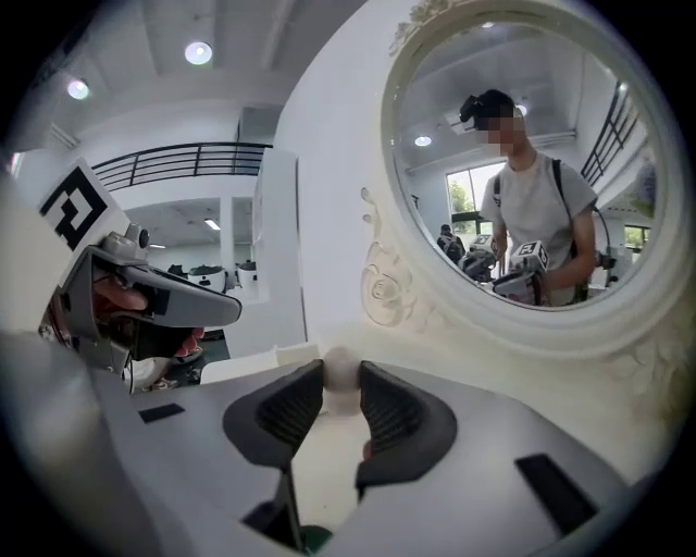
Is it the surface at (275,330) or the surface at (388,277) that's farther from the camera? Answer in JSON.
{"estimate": "surface at (275,330)"}
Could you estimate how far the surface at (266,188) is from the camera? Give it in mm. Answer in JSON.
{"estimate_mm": 1009}
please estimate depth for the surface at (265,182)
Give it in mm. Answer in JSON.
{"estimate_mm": 1002}
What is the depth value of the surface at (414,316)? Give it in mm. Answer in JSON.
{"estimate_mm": 281}
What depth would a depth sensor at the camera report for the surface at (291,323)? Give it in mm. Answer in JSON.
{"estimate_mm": 1184}
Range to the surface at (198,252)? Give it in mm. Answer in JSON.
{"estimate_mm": 2941}
